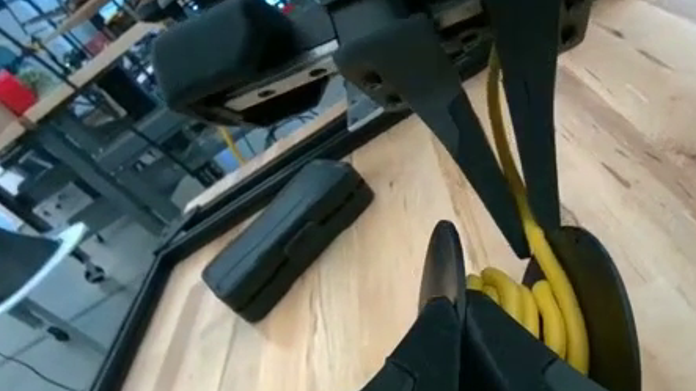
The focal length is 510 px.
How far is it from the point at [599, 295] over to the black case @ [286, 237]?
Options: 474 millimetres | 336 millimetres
336 millimetres
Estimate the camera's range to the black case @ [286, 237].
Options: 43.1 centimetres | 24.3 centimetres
43.1 centimetres
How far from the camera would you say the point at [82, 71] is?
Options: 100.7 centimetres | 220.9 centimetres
220.9 centimetres
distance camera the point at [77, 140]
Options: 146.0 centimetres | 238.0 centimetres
238.0 centimetres
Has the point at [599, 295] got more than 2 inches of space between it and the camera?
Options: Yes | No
Yes
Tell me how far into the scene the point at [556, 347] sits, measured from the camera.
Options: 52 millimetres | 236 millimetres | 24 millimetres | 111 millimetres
111 millimetres
